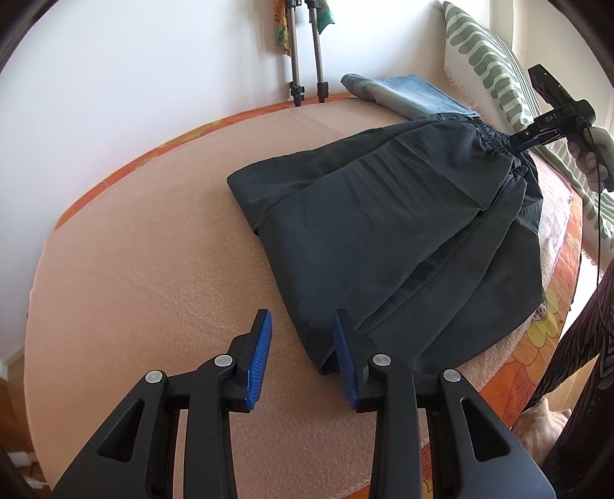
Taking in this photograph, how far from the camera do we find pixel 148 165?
0.361m

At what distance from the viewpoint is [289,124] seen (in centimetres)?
37.7

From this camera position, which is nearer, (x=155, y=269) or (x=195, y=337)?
(x=195, y=337)

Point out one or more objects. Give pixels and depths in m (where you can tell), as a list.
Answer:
- peach blanket [154,269]: 0.205 m
- green-patterned cushion [495,73]
- orange floral cover [537,326]

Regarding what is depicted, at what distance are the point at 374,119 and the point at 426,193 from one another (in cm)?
26.9

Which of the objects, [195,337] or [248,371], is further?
[195,337]

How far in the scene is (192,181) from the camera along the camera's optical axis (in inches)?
11.55

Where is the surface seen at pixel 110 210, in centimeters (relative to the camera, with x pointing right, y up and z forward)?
(-31.9, 7.0, 28.7)

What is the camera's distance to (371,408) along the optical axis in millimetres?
62

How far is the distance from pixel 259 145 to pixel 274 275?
9.68 inches

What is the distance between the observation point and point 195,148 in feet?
1.190

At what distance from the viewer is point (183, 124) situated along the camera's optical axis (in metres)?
0.421

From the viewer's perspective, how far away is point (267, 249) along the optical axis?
19.0 cm

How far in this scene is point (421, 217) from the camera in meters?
0.185

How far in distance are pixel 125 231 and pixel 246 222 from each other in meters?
0.183

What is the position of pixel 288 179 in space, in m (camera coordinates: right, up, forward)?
(-0.016, 0.079, 0.244)

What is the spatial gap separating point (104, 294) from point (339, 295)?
0.803 ft

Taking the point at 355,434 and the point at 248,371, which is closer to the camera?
the point at 248,371
